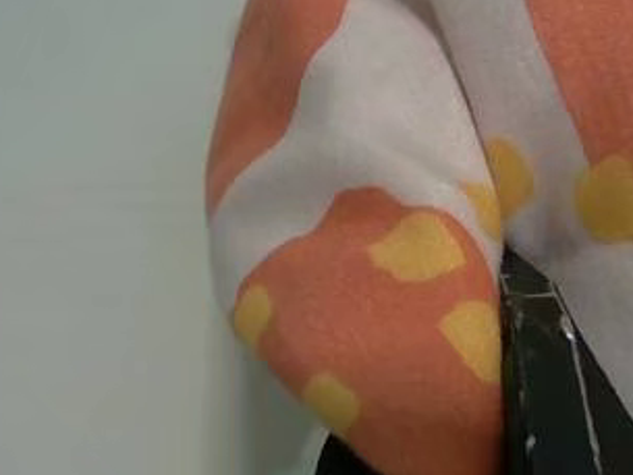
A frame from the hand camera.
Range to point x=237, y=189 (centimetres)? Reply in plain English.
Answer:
The camera sees point x=237, y=189 at a depth of 10.8 centimetres.
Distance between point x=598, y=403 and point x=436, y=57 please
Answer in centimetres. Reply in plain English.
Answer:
The straight-line distance between point x=598, y=403 and point x=436, y=57 is 5.3 centimetres.
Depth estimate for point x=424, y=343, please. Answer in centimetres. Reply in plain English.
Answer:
Point x=424, y=343 lies at roughly 7.5 centimetres from the camera.
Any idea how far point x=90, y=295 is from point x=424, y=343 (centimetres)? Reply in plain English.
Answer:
Measured in 3D, the distance from point x=90, y=295 to point x=424, y=343 is 40.4 centimetres.
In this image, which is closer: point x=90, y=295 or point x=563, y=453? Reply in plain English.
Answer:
Out of point x=90, y=295 and point x=563, y=453, closest to the camera is point x=563, y=453.
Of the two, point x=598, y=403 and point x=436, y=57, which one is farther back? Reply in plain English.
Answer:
Between point x=598, y=403 and point x=436, y=57, the one lying at greater depth is point x=436, y=57.
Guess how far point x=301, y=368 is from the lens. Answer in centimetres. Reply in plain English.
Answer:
Point x=301, y=368 has a depth from the camera of 7.6 centimetres.
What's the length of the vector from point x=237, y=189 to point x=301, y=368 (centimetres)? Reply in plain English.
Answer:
Taking depth into account, point x=237, y=189 and point x=301, y=368 are 3.7 centimetres apart.
